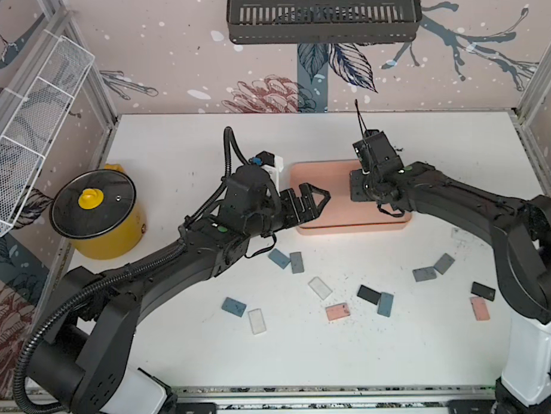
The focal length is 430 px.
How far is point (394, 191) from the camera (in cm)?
71.6
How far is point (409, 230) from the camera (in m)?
0.988
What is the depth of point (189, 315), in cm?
88.3
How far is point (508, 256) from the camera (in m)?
0.515
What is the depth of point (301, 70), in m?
1.171
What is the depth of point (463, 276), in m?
0.939
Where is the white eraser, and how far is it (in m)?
(323, 291), 0.901 m
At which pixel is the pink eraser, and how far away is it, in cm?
(340, 310), 87.0 cm
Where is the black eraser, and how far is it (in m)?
(365, 293), 0.901 m
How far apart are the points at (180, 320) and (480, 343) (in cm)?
59.1
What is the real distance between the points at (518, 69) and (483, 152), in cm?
24.4
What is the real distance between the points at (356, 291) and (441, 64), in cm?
63.9
